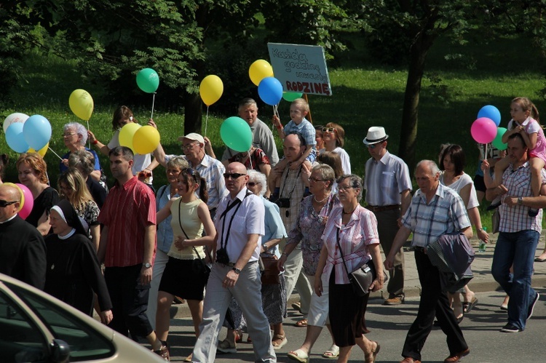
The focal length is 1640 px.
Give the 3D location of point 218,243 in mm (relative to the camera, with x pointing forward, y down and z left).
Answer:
(14594, 550, 482)

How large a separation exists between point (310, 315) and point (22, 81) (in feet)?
63.5

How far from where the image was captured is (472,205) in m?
18.6

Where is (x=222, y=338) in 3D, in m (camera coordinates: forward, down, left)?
(17.45, 1.67, 0.54)

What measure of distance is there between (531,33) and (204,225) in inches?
812

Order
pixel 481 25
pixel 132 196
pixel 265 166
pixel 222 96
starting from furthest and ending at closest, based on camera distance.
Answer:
pixel 222 96 > pixel 481 25 > pixel 265 166 > pixel 132 196

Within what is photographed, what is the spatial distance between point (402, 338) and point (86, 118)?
6.83 metres

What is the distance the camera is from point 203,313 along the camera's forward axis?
47.3 ft

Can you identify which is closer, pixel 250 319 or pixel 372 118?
pixel 250 319

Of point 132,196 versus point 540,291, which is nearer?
point 132,196

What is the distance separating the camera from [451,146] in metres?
18.1

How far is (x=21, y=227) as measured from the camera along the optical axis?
12539 mm

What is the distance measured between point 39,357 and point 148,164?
13.1 meters

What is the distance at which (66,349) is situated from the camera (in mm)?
8117

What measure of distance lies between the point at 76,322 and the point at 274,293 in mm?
7623

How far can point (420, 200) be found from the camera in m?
15.5

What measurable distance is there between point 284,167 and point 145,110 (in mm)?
33060

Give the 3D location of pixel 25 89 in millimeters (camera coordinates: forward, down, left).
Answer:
(58281, -3282, 8773)

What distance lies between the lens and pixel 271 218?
620 inches

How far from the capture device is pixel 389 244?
2048cm

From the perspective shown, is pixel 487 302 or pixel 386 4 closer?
pixel 487 302

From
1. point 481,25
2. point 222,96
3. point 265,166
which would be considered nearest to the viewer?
point 265,166

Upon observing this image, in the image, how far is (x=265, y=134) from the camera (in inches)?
838
